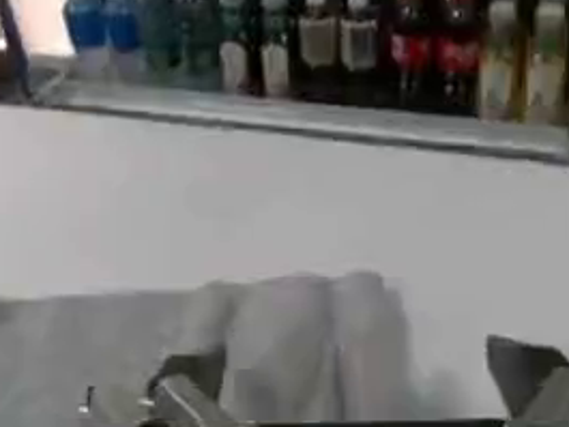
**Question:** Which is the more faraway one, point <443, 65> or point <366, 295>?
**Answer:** point <443, 65>

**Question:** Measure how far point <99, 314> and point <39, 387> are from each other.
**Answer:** 0.035 meters

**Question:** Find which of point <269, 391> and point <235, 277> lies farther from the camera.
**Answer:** point <235, 277>

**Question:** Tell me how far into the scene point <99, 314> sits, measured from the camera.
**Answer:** 0.268 meters

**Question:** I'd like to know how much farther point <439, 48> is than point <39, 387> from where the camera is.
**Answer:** 0.816 meters

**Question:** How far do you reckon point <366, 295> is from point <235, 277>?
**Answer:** 0.052 meters

